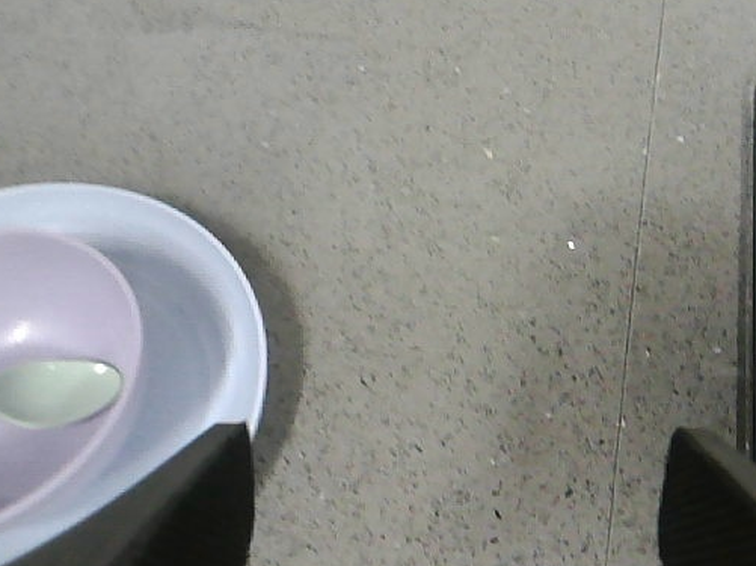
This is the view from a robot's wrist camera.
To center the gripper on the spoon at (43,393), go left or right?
Left
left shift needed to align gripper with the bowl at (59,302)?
Yes
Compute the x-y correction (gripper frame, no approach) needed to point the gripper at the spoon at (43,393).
Left 0.181 meters and down 0.086 meters
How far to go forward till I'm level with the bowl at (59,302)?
0.217 meters
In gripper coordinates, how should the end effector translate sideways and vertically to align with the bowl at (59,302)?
Left 0.181 meters and down 0.055 meters
